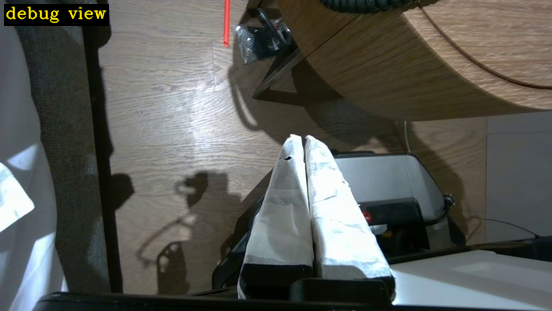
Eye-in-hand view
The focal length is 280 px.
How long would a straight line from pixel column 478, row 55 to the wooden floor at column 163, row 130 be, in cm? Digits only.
65.9

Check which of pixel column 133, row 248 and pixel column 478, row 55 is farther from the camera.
pixel column 133, row 248

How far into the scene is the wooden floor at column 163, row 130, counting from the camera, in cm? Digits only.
70.3

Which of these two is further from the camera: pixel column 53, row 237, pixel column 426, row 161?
pixel column 426, row 161

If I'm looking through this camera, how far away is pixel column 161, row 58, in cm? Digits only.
69.4

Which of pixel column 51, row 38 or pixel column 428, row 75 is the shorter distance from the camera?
pixel column 428, row 75

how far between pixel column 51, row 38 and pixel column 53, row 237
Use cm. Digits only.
29.8

